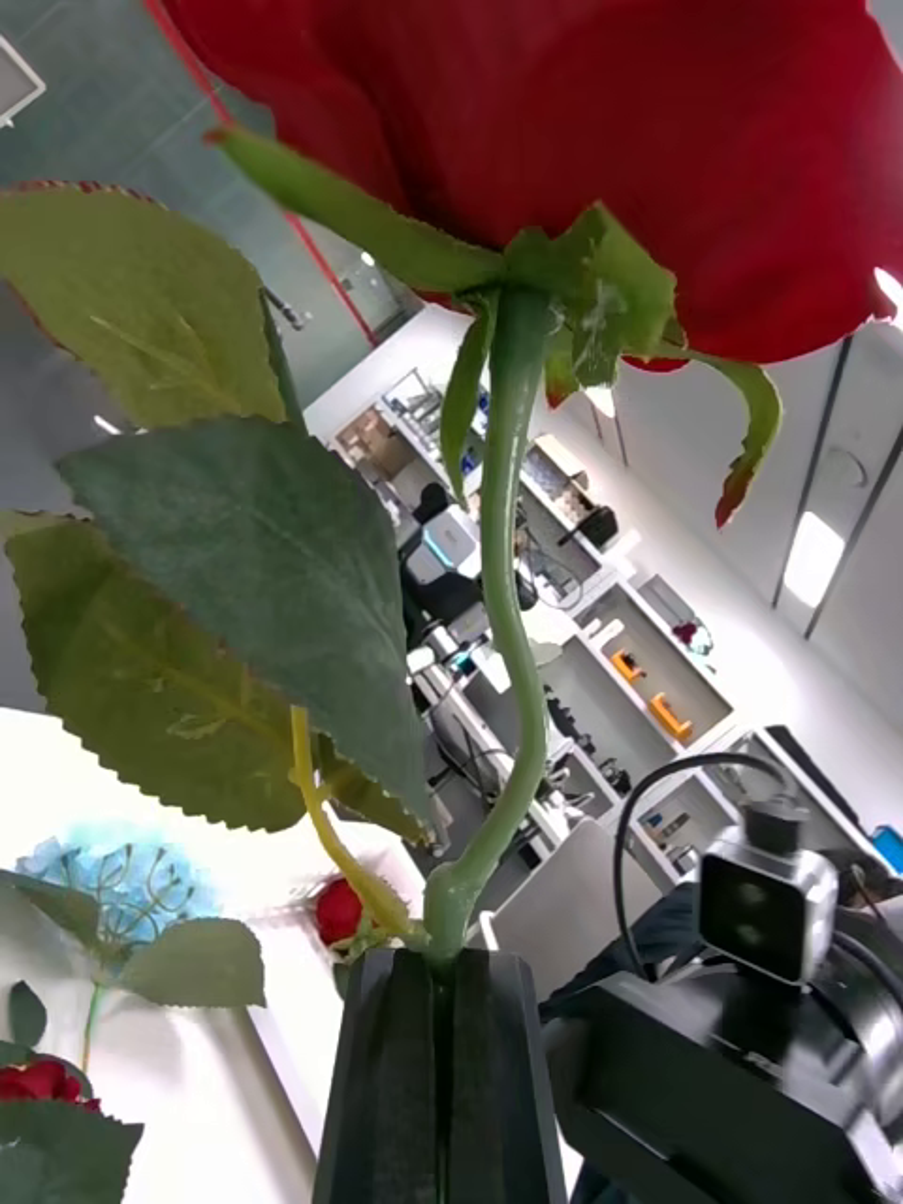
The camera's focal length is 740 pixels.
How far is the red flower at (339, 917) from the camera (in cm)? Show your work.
True size ≈ 5.8 cm
Opposite edges: (328, 886), (347, 937)
Apparent size = √((347 − 328)² + (937 − 886)²) = 54 px
Distance from the camera = focal length × true size / apparent size = 740 × 5.8 / 54 = 79.5 cm
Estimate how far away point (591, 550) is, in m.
6.352
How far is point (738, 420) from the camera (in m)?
4.222
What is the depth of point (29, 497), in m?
2.807
